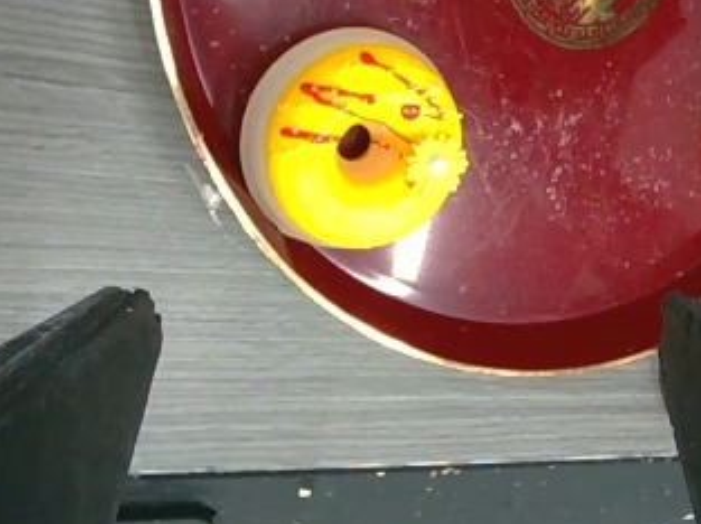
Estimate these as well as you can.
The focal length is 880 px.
> If the arms must not cross, with one working from the image's left and the other from its right, which object goes to the right arm, the gold emblem or the yellow donut?
the gold emblem
> Would pushing the yellow donut away from the gold emblem send it rightward in this image?
no
> If a marble started at the red tray at (x=592, y=209) and rolled straight toward the right edge of the photo, would it cross the photo's centre line?
no
> Would the part of the red tray at (x=592, y=209) be in the half of this photo touching the neighbouring image if the neighbour went on the left?
no
> Treating the picture as a map oriented with south at the top, which is further south: the gold emblem or the yellow donut?
the gold emblem
